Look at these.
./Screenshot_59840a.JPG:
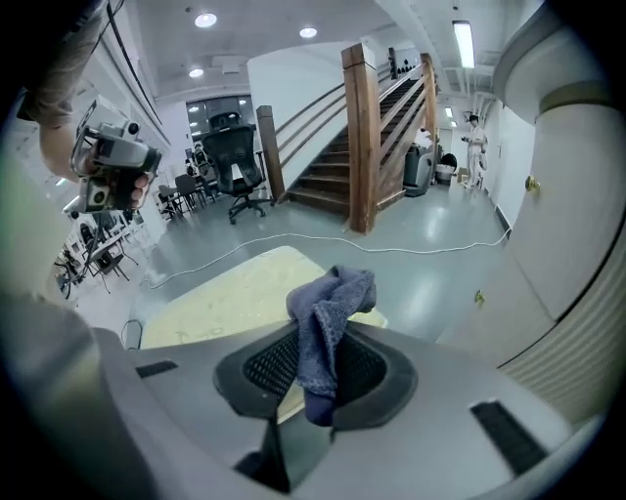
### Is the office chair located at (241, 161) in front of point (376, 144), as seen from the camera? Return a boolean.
False

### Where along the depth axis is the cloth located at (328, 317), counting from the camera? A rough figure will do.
9 centimetres

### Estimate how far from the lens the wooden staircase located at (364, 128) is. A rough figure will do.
72 centimetres

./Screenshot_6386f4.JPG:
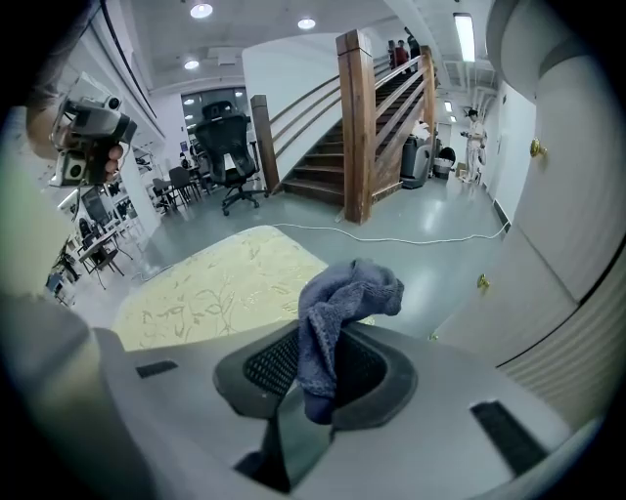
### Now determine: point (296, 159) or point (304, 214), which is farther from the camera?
Point (296, 159)

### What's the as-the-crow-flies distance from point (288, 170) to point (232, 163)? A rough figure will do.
85 centimetres

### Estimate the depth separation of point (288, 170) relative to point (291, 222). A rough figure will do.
72 centimetres

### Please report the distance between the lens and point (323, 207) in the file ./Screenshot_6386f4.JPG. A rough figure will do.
142 centimetres

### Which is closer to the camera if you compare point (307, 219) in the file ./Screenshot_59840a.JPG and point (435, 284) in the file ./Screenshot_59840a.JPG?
Point (435, 284) in the file ./Screenshot_59840a.JPG

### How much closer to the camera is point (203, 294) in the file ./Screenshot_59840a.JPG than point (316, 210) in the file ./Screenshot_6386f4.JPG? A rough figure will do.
117 centimetres

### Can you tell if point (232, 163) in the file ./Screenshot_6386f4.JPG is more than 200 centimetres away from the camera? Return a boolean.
False

